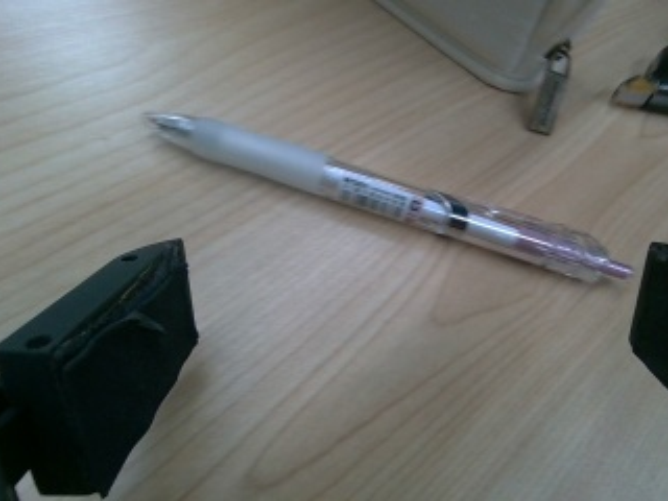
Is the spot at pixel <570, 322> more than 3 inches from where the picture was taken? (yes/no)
Yes
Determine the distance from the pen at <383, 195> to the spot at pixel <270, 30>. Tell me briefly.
Around 3.5 inches, point to point.
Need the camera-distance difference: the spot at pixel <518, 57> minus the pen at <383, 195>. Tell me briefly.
The spot at pixel <518, 57> is 1.3 inches farther back.
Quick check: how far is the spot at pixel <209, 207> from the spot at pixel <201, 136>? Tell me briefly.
Roughly 0.8 inches.
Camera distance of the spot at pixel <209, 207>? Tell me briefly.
It's roughly 5.1 inches from the lens.
